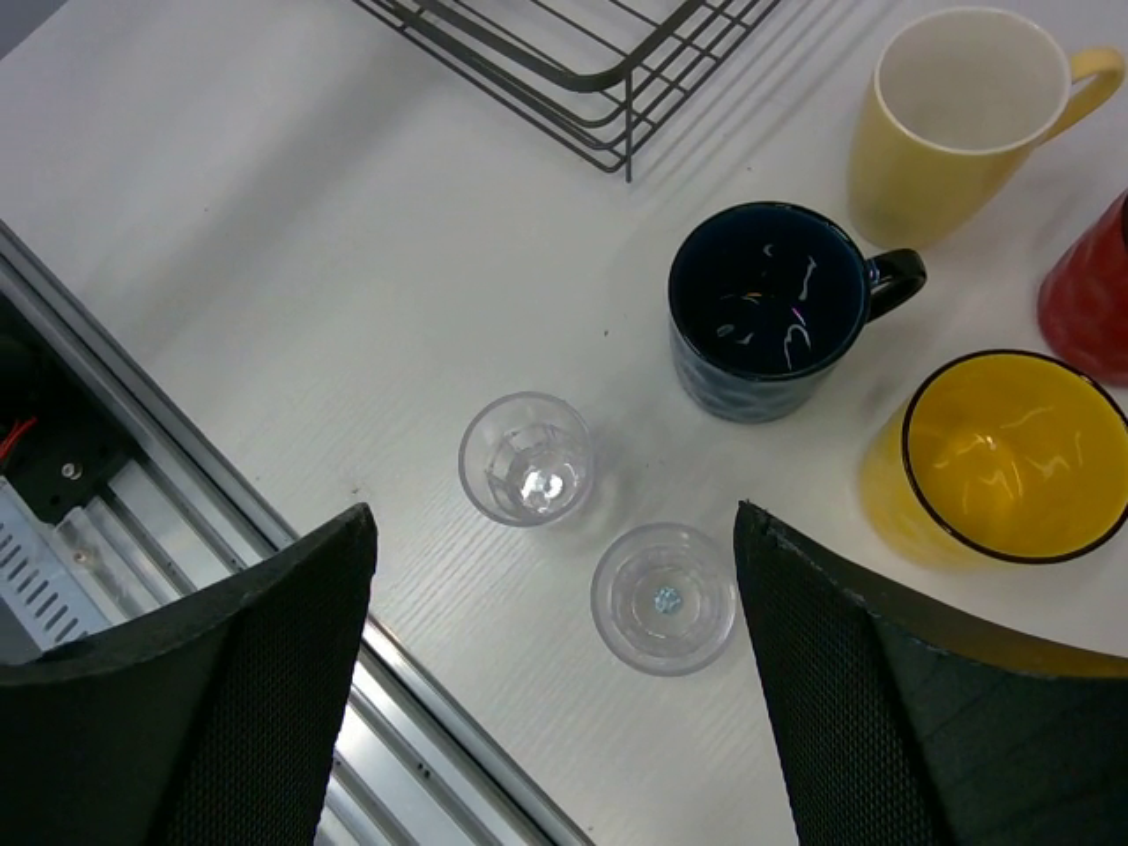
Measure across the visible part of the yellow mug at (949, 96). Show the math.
Actual span ≈ 8.3 cm
Edge pixels: (898, 36), (1014, 171)
Span in pixels = √((1014 − 898)² + (171 − 36)²) = 178 px
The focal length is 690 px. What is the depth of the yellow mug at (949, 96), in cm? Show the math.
Depth = focal length × actual span / span in pixels = 690 × 8.3 / 178 = 32.2 cm
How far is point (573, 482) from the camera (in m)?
0.381
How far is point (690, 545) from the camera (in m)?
0.362
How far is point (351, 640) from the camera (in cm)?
13.0
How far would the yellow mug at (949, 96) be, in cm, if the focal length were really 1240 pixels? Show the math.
Depth = focal length × actual span / span in pixels = 1240 × 8.3 / 178 = 57.8 cm
